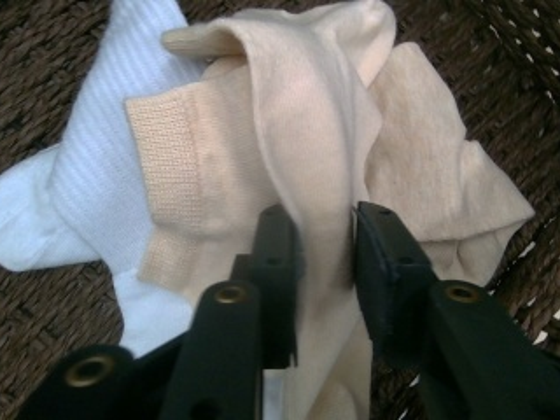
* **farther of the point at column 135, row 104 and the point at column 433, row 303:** The point at column 135, row 104
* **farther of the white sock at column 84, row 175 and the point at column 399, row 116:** The point at column 399, row 116
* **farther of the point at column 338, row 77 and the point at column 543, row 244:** The point at column 543, row 244
